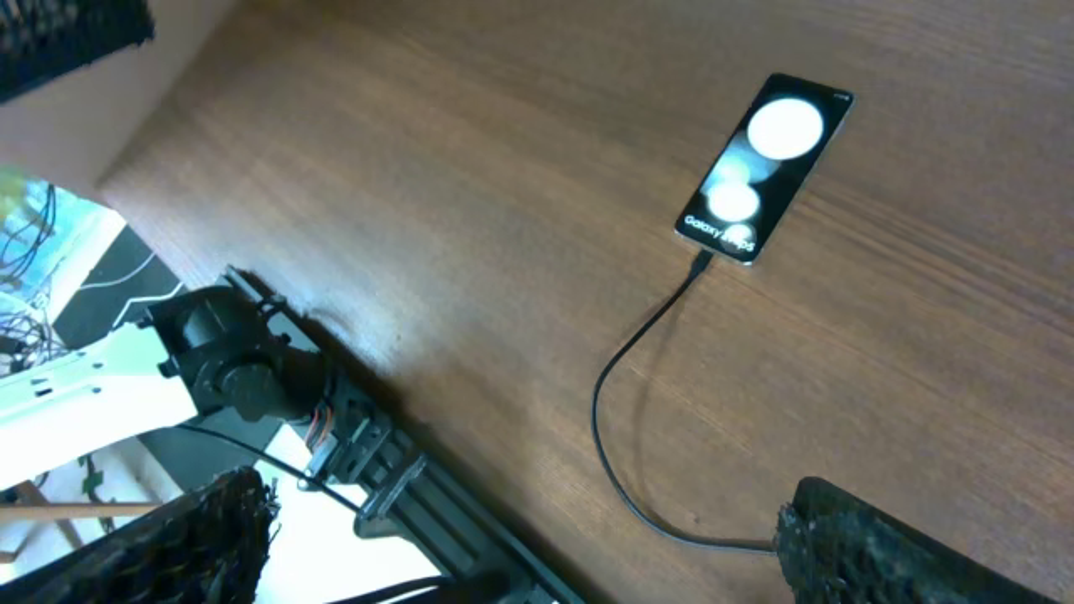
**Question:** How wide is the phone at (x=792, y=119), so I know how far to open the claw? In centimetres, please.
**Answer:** Roughly 6.9 centimetres

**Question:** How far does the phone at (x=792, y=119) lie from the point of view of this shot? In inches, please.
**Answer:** Roughly 17.4 inches

